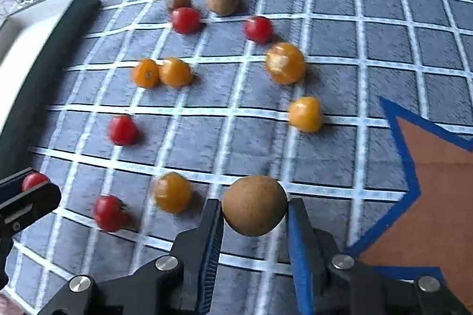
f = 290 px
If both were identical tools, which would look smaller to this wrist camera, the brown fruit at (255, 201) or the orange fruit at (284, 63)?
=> the orange fruit
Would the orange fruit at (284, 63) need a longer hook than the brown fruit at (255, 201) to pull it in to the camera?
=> yes
